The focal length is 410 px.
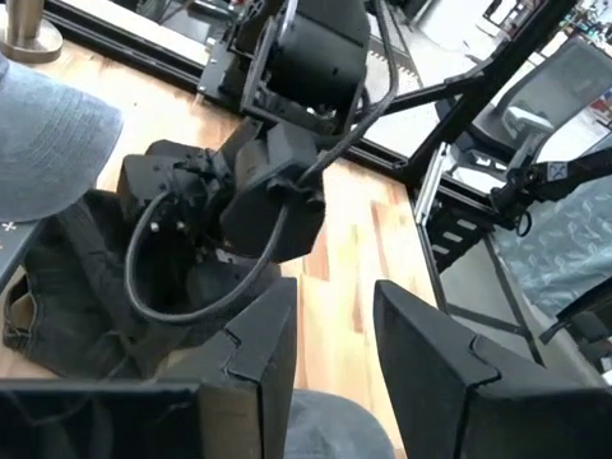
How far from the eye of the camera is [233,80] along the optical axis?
67.6 centimetres

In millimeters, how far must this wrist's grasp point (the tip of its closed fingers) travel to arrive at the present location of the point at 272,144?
170

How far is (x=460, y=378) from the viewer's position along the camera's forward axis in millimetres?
61

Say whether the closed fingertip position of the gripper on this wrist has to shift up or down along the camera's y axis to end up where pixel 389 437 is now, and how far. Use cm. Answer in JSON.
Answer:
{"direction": "down", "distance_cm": 18.0}

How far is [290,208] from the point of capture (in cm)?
25.3

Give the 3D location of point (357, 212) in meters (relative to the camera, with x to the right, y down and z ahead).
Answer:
(0.084, -0.028, 0.680)

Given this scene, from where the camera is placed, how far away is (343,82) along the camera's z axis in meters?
0.286

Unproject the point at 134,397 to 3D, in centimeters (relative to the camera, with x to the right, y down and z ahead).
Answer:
(-1.4, 1.4, 3.4)

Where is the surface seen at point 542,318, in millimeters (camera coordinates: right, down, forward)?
(1439, 540, 2515)

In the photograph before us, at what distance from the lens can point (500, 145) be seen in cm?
224.4

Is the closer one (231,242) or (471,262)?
(231,242)

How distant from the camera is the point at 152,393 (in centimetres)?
3.4

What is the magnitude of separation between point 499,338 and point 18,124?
2.326 metres

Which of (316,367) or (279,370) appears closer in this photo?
(279,370)

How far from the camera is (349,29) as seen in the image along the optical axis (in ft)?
0.954

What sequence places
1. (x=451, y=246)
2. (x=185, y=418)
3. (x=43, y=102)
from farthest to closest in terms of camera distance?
(x=451, y=246) > (x=43, y=102) > (x=185, y=418)

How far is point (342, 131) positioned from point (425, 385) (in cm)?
24.1

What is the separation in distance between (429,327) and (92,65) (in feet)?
2.232

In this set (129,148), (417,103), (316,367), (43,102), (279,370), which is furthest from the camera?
(417,103)

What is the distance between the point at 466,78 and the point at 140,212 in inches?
22.61

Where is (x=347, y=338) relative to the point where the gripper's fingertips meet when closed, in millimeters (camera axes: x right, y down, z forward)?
(41, 110, 384)

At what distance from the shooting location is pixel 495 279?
2.552 metres

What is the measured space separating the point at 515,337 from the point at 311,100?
2.353 metres

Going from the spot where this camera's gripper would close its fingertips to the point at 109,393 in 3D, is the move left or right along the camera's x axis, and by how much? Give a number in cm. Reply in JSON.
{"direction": "left", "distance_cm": 2.5}

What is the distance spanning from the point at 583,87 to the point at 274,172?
238.2cm

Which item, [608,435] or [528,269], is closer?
[608,435]

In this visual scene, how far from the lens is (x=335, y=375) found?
1.482 ft
